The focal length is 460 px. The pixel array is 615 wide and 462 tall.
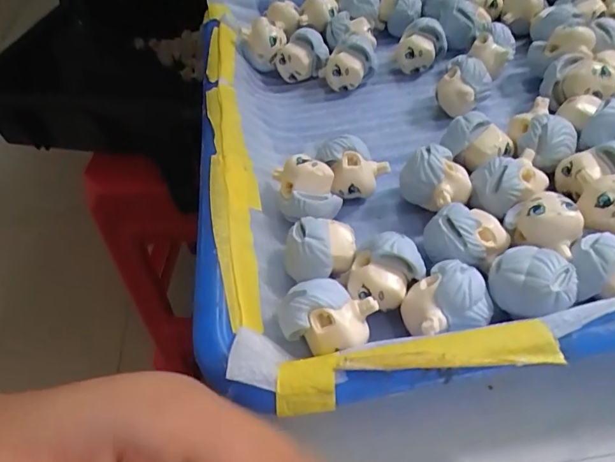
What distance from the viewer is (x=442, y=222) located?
15.6 cm

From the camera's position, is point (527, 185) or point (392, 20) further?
point (392, 20)

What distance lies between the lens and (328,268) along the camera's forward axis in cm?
15.3

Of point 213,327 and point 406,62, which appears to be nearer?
point 213,327

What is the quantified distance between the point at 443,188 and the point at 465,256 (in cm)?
3.0

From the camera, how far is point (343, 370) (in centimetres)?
12.1

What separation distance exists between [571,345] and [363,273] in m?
0.061

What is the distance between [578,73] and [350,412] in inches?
6.72

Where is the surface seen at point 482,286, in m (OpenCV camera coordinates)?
(0.054, 0.017, 0.142)

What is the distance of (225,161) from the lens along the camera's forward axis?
0.179 metres

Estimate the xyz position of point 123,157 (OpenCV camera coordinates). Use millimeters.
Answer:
(-247, -99, 621)

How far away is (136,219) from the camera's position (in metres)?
0.650

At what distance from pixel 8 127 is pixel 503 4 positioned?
0.664 metres

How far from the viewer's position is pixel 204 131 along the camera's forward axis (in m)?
0.199

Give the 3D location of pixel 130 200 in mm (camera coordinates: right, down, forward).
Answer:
(-247, -42, 643)

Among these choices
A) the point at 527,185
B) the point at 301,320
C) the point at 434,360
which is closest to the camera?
the point at 434,360

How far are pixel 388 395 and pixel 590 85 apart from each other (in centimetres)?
16.2

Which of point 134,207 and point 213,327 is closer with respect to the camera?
point 213,327

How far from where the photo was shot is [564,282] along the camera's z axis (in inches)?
5.23

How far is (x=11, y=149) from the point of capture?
180.5 cm

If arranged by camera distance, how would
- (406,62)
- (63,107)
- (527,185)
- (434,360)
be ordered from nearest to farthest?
(434,360)
(527,185)
(406,62)
(63,107)

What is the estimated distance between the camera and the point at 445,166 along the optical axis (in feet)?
0.567

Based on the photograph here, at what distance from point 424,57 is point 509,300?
0.482 ft
